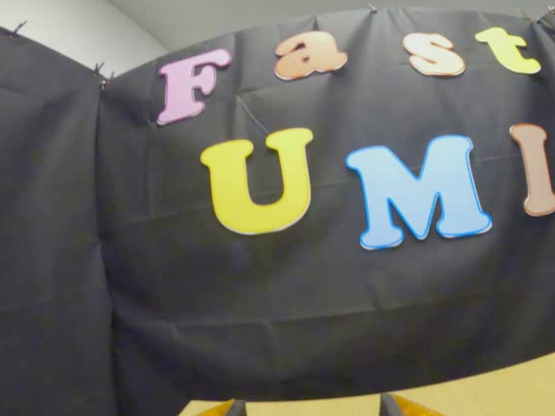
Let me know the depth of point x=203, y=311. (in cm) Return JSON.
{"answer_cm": 100.2}
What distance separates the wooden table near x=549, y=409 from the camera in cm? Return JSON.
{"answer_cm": 28.4}
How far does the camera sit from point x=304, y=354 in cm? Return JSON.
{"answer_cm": 87.0}
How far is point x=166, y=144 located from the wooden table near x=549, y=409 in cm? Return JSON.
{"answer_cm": 153.6}
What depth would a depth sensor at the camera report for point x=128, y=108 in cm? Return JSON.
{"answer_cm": 137.0}
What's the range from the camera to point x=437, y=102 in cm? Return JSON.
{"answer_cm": 100.2}
